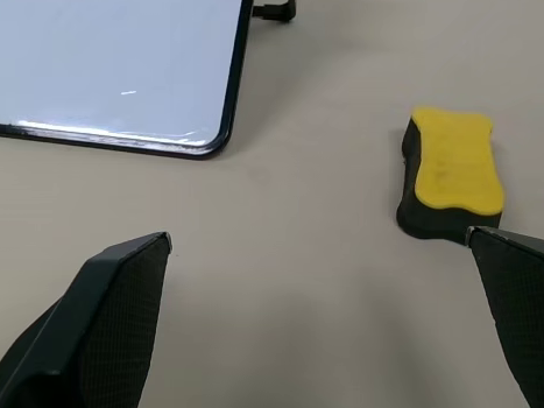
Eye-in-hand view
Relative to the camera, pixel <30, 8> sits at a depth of 217 millimetres.
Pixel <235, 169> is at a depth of 200 millimetres.
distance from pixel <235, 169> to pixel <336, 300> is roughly 74 millimetres
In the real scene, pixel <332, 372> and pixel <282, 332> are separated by 19 millimetres, point to point.
